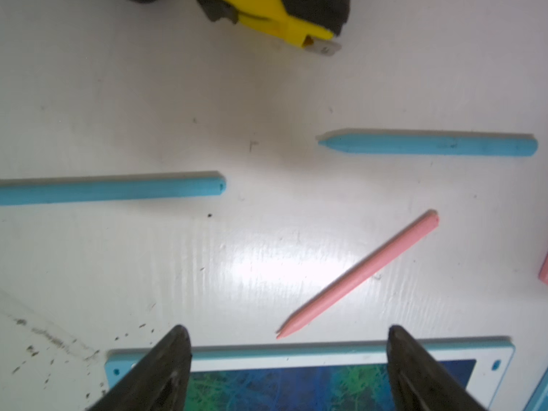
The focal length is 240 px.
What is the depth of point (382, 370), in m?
0.18
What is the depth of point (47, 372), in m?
0.15
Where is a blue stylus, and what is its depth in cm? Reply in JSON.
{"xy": [352, 143], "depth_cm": 12.3}
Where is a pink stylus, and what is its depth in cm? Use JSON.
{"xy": [422, 227], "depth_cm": 14.4}
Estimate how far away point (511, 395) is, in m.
0.20
